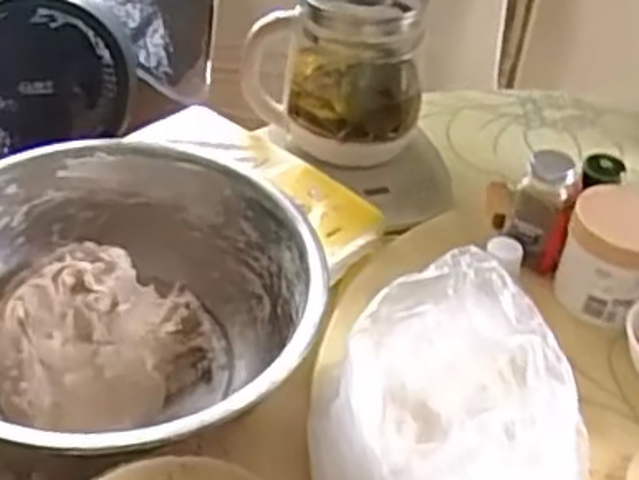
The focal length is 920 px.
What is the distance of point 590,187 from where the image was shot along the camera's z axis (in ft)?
3.05

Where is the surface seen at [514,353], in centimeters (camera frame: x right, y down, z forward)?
(15.3, 8.9, 75.7)

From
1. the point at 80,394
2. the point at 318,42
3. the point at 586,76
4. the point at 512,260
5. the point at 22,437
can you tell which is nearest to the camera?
the point at 22,437

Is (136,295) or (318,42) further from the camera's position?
(318,42)

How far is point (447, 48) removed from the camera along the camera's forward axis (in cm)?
158.0

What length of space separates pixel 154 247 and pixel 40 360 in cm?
19.8

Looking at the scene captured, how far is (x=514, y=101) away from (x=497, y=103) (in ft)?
0.07

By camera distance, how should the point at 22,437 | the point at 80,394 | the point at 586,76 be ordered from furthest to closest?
the point at 586,76 > the point at 80,394 > the point at 22,437

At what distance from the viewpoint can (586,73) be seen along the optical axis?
1772 millimetres

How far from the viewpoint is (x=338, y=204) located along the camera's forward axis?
3.163 ft

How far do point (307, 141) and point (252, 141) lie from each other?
9.5cm

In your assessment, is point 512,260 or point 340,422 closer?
point 340,422

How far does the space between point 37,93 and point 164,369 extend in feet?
1.55

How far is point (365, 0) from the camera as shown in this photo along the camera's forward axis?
1.04 m

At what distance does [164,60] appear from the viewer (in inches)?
59.80

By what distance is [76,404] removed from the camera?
812 millimetres

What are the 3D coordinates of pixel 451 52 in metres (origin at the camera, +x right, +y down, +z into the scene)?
(0.223, -0.321, 1.584)

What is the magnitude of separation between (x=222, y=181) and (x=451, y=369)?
302mm

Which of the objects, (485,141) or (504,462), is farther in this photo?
(485,141)

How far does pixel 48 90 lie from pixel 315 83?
0.34 metres

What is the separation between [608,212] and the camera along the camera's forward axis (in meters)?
0.92

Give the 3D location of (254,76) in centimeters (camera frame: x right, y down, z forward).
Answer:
(-8.0, -19.9, 111.6)

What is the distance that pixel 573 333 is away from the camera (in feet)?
3.08
